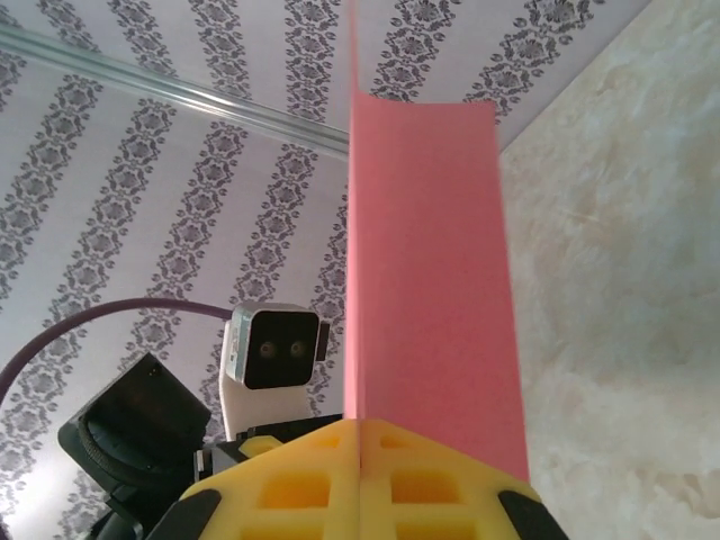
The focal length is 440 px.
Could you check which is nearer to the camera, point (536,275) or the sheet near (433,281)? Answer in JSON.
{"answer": "sheet near (433,281)"}
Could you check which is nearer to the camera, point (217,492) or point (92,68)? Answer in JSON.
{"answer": "point (217,492)"}
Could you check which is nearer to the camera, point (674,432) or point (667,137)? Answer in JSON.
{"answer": "point (674,432)"}
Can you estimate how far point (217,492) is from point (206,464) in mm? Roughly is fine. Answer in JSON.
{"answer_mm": 207}
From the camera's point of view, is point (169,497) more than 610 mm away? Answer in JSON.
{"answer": false}
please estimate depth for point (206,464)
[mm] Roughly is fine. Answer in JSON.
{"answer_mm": 245}
